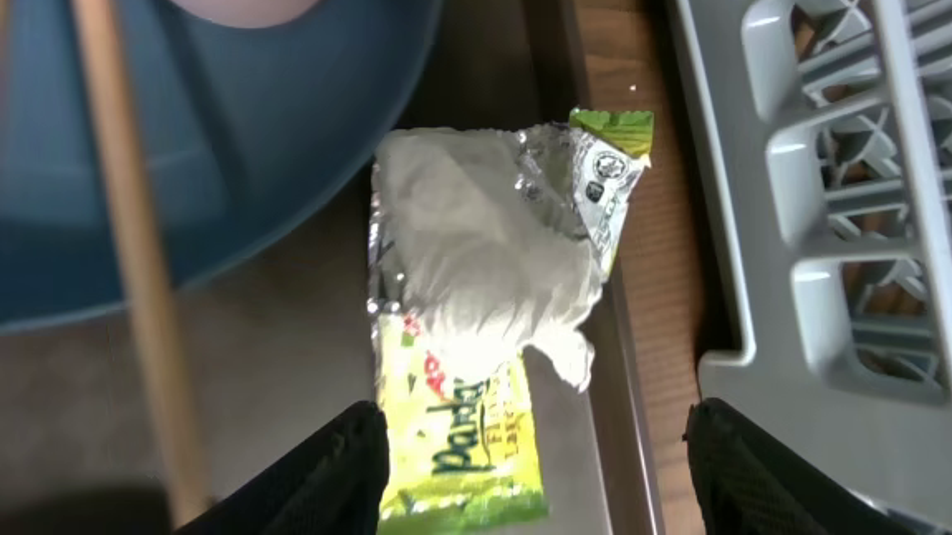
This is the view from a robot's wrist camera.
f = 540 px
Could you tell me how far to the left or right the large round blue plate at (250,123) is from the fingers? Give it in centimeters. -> 8.7cm to the left
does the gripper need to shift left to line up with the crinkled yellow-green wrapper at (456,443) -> yep
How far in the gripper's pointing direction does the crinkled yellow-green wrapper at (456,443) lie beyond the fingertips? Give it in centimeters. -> 5.4cm
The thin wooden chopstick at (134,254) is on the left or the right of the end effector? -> left
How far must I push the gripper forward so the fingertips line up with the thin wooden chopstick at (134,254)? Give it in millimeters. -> 30mm
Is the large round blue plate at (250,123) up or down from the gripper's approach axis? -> up
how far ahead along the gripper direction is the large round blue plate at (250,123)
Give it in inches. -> 3.7in
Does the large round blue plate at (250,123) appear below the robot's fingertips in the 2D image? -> nope
